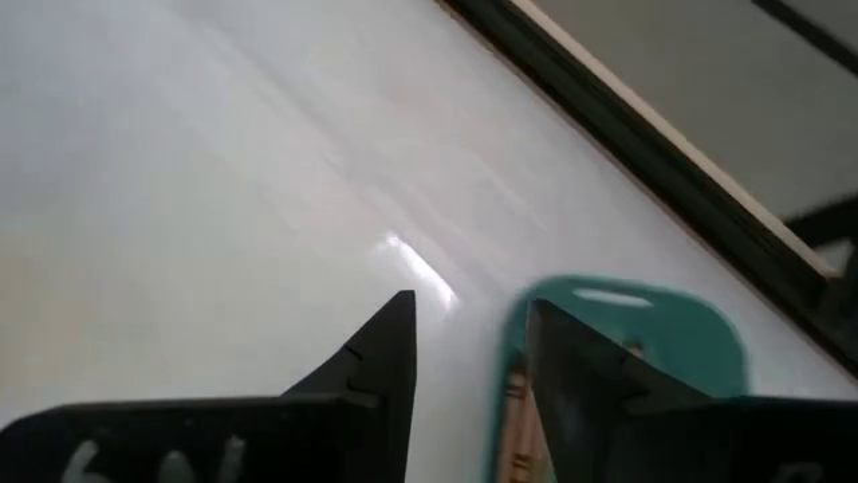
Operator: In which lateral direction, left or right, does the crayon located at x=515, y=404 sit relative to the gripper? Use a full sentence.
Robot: Relative to the end effector, the crayon located at x=515, y=404 falls on the right.
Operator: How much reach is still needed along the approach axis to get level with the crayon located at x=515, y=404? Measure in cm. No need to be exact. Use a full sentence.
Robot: The forward offset of the crayon located at x=515, y=404 from the gripper's fingertips along the approach axis is 8 centimetres.
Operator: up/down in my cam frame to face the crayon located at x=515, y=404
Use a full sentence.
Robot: Going by the hand-eye camera, the hand must shift toward the crayon located at x=515, y=404 down.
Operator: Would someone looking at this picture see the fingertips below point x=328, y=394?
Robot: No.
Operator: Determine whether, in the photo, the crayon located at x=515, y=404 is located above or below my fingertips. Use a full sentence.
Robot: The crayon located at x=515, y=404 appears below the fingertips in the photo.
